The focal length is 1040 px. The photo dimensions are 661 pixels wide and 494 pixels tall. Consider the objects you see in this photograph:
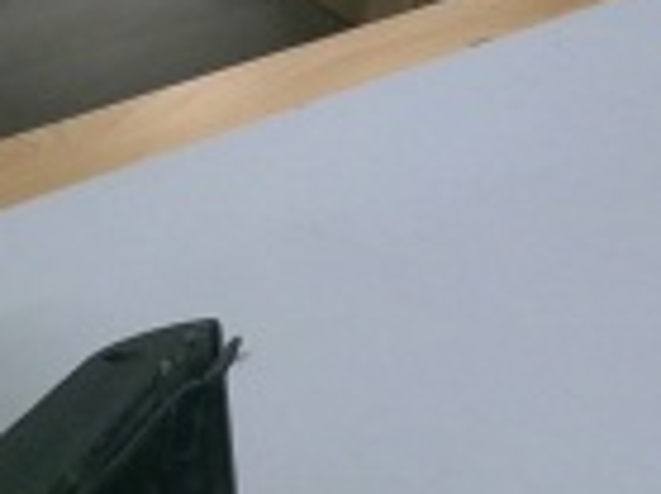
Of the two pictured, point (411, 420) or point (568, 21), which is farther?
point (568, 21)

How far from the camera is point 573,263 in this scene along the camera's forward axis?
411mm

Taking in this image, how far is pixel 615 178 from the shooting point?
18.00 inches

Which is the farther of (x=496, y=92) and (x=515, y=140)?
(x=496, y=92)

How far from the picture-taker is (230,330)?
0.397 m

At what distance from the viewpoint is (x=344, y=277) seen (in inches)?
16.41

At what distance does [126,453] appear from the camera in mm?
80

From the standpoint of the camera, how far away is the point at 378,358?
37.7 centimetres

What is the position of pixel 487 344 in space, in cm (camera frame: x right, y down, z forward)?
(5.9, 3.6, 37.8)

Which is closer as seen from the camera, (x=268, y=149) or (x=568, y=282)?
(x=568, y=282)

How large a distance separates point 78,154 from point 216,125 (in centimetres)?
6.9

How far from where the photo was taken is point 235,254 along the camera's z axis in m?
0.437

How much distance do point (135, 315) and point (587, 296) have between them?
0.173m

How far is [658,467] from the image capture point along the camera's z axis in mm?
320

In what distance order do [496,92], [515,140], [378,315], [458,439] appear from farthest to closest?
[496,92]
[515,140]
[378,315]
[458,439]

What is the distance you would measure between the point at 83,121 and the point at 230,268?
0.185m

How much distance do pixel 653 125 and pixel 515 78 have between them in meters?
0.082

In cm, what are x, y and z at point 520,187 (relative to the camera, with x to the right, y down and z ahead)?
(8.6, -2.7, 45.8)

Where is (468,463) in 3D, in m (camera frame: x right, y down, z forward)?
(0.045, 0.071, 0.332)

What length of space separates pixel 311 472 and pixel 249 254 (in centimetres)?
12.5

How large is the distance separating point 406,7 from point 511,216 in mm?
1485

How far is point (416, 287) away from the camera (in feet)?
1.336

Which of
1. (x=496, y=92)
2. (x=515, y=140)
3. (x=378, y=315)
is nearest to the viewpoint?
(x=378, y=315)
